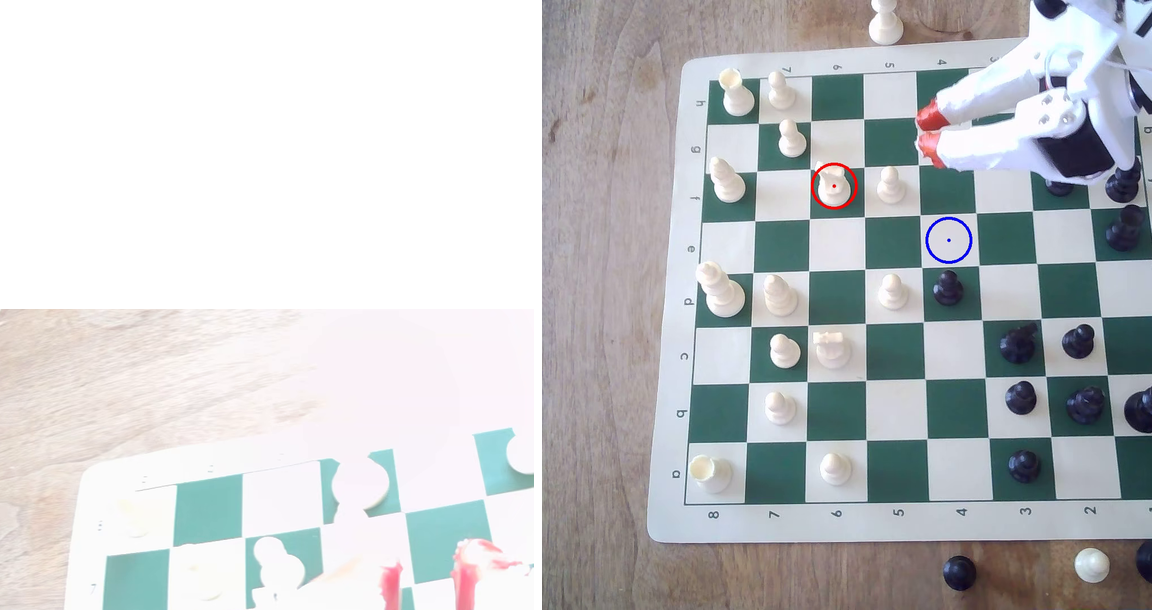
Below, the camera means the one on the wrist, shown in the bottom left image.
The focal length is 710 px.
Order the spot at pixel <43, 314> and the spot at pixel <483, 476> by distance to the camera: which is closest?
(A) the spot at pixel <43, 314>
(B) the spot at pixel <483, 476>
B
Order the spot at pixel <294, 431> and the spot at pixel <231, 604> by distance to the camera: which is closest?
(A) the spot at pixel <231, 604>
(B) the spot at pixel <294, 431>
A
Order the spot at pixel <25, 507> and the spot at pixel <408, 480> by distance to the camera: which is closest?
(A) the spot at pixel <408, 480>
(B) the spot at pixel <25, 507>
A
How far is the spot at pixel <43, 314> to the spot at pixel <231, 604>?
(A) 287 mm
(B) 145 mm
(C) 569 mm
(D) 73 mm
A
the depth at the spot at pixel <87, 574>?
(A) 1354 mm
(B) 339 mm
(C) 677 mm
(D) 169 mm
B
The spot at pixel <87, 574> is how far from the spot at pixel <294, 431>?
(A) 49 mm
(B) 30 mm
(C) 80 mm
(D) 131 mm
D
